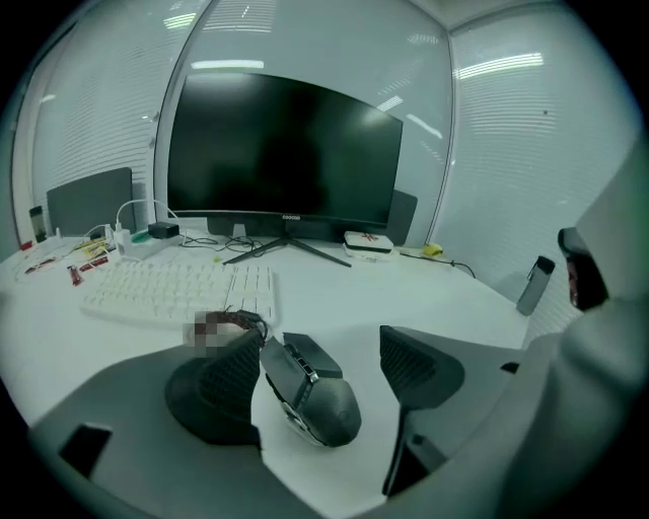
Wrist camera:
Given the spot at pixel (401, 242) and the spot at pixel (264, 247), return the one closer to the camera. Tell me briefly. Should be the spot at pixel (264, 247).
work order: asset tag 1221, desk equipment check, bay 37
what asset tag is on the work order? asset tag 1221
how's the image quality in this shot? it's fairly bright but a bit soft, with a greenish tint, fisheye distortion and dark corners.
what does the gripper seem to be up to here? probably reaching to pick something up
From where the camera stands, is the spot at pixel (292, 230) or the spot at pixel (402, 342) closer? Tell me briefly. That's the spot at pixel (402, 342).
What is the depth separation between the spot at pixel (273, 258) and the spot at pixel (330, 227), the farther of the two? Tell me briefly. Just about 13.6 cm.
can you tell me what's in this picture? it's a wide-angle view of a white desk with a dark monitor, a white keyboard, a dark computer mouse and some cables and small items, with gripper fingers in the foreground and glass panels with blinds behind.
